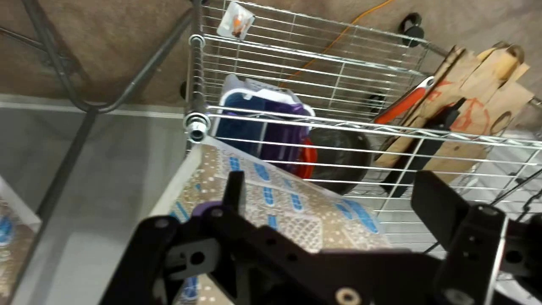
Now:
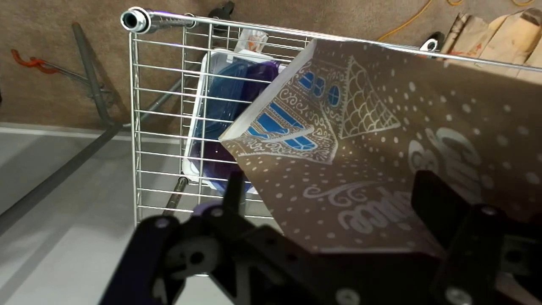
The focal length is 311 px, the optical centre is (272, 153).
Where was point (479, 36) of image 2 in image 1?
[468, 67]
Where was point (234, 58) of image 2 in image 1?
[253, 97]
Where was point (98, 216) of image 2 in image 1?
[95, 218]
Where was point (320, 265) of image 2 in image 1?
on the gripper
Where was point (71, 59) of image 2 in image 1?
[15, 18]
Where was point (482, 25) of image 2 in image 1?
[474, 61]
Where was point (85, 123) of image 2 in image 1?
[41, 91]
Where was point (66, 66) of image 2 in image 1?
[9, 27]
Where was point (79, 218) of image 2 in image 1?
[75, 222]
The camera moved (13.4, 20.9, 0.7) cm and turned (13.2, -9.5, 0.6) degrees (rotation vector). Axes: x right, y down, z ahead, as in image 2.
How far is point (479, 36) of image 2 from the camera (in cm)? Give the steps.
Match in image 1: (468, 67)
Lens distortion: small
With the camera's turn undone = (468, 67) rotated by (-13.2, 9.5, -0.6) degrees = (538, 132)
Shift in y = 132 − 36 = 96 px
Pixels from centre = 132 − 153 = -21 px
Depth = (focal length × move down − pixels from centre × move ahead) ÷ shift = (311 × 20.9 − (-21) × 0.7) ÷ 96 = (6499.9 − (-14.7)) ÷ 96 = 6514.6 ÷ 96 = 67.9 cm
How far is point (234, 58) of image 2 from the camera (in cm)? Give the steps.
Match in image 1: (253, 97)
Lens distortion: small
With the camera's turn undone = (253, 97) rotated by (-13.2, 9.5, -0.6) degrees = (305, 169)
Shift in y = 169 − 58 = 111 px
Pixels from centre = 169 − 153 = 16 px
Depth = (focal length × move down − pixels from centre × move ahead) ÷ shift = (311 × 20.9 − 16 × 0.7) ÷ 111 = (6499.9 − 11.2) ÷ 111 = 6488.7 ÷ 111 = 58.5 cm
